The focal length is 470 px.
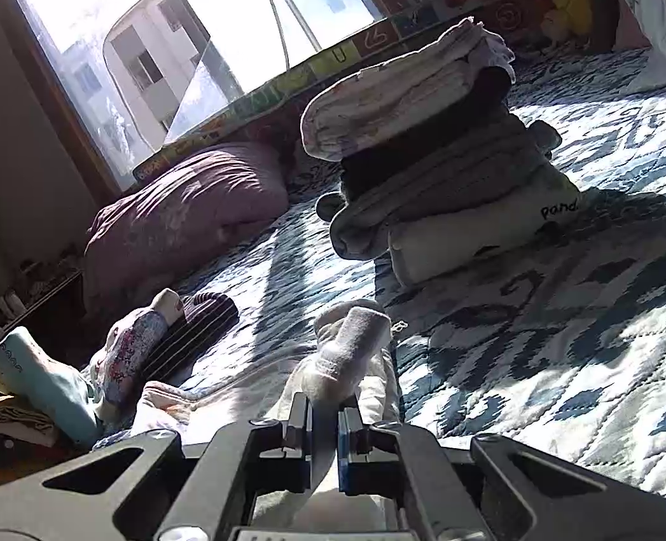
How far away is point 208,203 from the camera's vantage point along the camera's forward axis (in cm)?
133.8

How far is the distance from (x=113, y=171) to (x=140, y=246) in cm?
79.4

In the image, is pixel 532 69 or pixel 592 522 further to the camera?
pixel 532 69

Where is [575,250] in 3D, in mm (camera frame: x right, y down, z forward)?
(205, -18, 365)

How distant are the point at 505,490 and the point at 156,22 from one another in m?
2.102

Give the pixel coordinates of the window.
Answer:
(177,7)

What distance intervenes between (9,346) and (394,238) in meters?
0.499

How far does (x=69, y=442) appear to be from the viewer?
1.814 feet

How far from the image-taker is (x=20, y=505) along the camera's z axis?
0.053 metres

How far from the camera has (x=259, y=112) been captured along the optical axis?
69.10 inches

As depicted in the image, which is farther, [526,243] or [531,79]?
[531,79]

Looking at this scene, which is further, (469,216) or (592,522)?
(469,216)

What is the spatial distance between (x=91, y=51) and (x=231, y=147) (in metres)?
0.883

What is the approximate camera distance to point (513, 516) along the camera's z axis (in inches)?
2.49

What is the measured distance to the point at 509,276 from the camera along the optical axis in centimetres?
39.1

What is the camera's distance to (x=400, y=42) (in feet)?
5.344

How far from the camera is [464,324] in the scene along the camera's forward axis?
36.6 centimetres

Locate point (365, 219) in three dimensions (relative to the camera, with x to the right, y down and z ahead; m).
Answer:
(0.034, -0.055, 0.500)

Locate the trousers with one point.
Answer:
[345, 354]
